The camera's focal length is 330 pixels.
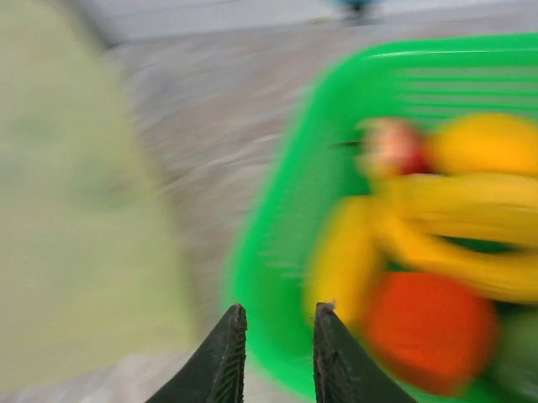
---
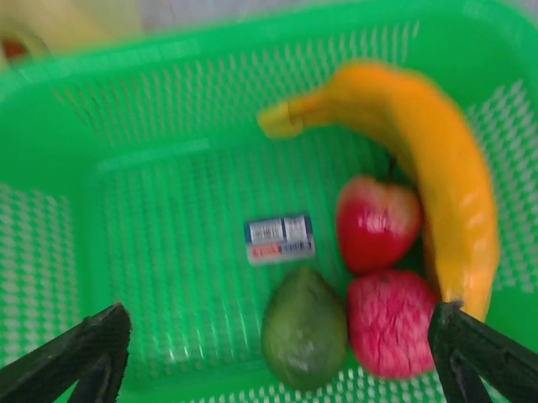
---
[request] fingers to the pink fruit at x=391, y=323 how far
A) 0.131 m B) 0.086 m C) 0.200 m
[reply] A)
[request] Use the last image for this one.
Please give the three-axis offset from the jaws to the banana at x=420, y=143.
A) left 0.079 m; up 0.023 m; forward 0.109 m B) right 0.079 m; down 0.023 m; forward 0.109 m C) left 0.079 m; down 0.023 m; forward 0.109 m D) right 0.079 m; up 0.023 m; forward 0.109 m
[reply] D)
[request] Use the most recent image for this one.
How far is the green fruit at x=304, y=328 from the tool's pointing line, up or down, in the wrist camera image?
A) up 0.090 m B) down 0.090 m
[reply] B)
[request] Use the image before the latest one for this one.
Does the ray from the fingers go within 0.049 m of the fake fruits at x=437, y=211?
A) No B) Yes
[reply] A)
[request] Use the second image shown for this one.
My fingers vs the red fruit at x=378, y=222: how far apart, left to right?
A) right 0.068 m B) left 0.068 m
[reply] A)
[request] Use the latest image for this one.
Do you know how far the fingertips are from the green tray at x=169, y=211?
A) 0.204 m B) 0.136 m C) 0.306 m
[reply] A)
